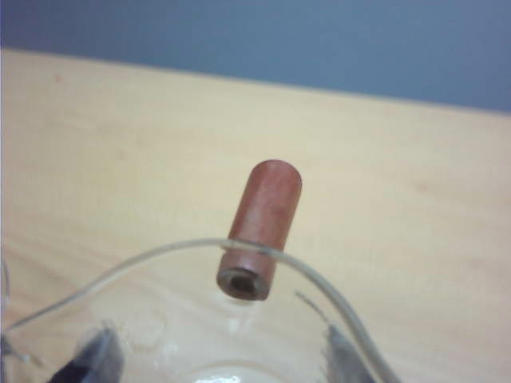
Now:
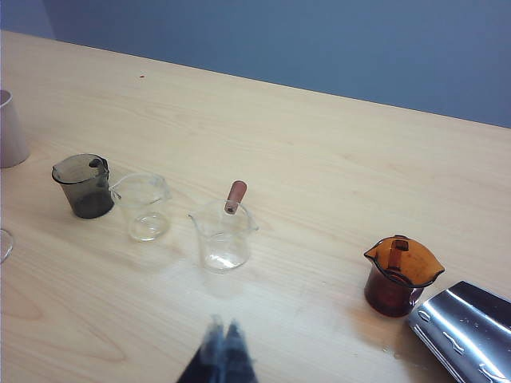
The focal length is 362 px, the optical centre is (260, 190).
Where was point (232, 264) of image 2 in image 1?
out of view
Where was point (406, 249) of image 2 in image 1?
out of view
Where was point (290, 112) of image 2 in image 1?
[295, 117]
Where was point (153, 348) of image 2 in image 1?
out of view
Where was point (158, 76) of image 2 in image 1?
[83, 78]
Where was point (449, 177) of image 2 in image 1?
out of view
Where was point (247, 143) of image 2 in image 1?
[226, 166]
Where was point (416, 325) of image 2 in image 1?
out of view
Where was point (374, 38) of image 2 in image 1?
out of view
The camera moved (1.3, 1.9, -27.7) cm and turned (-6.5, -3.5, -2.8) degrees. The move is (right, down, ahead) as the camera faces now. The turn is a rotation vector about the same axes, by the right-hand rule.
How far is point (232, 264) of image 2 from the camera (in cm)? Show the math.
Match in image 1: out of view, so can't triangulate
Depth ≈ 41.0 cm
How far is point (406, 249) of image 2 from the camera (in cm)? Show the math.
Match in image 1: out of view, so can't triangulate
Depth ≈ 36.5 cm
